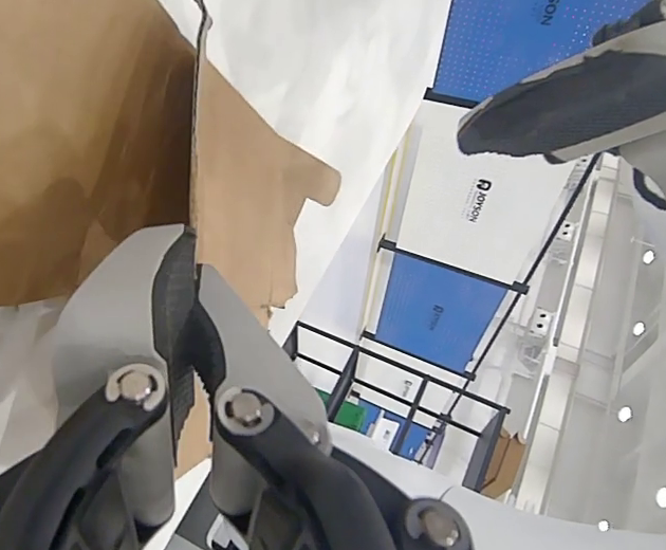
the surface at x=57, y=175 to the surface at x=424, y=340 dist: 15.0 feet
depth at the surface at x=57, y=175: 0.4 feet
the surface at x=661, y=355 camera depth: 15.4 feet
